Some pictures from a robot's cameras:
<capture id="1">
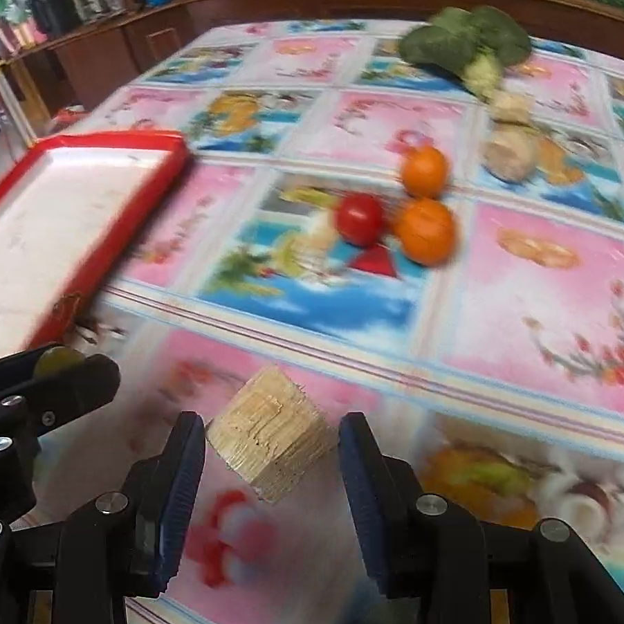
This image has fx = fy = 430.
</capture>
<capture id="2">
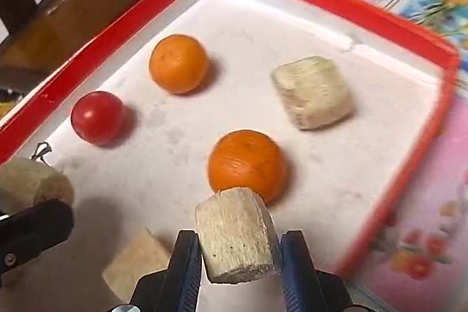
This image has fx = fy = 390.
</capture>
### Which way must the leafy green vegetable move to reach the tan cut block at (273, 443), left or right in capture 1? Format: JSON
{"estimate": "left"}

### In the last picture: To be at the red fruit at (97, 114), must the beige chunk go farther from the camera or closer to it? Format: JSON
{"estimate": "farther"}

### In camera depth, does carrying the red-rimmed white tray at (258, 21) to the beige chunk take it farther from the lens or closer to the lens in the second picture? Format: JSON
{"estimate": "closer"}

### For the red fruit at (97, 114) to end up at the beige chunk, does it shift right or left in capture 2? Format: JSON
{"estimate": "right"}

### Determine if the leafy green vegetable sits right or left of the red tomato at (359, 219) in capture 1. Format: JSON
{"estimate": "right"}

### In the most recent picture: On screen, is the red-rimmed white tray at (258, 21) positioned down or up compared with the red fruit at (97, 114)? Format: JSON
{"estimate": "up"}

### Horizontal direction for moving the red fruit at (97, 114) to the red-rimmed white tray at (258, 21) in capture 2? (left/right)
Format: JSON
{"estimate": "right"}

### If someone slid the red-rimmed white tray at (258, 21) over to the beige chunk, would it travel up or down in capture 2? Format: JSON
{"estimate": "down"}

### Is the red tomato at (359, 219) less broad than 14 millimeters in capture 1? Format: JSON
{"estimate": false}

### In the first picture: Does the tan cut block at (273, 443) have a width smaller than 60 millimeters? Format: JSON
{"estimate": true}

